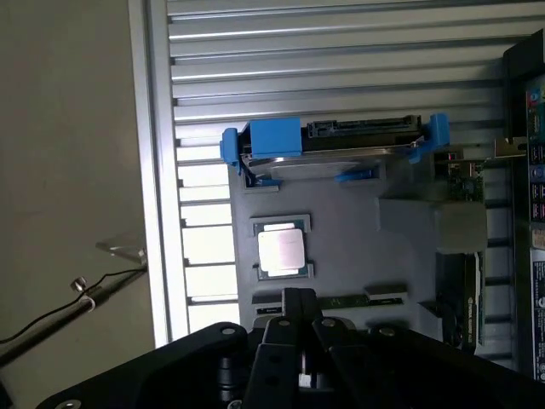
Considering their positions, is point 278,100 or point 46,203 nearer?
point 278,100

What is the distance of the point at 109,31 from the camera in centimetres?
114.4

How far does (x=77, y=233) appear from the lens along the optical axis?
117.0cm

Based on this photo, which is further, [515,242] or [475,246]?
[515,242]

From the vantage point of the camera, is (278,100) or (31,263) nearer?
(278,100)

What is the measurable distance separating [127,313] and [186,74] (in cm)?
107.8

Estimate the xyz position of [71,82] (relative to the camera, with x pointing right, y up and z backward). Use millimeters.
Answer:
(-697, 439, -1155)

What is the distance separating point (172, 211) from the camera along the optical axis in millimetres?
336

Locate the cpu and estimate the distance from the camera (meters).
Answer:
(282, 248), 0.314 meters

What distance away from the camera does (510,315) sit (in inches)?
13.23

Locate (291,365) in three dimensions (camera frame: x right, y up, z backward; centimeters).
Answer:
(0.5, -3.9, -8.2)

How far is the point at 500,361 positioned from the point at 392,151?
11.70 inches

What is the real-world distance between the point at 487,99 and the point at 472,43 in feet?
0.183

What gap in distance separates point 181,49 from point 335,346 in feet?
1.065

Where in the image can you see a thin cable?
(42, 318)

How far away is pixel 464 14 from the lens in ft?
1.056

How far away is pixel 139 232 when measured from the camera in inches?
45.60

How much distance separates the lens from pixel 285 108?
331 millimetres

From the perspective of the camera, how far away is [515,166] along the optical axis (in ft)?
1.041
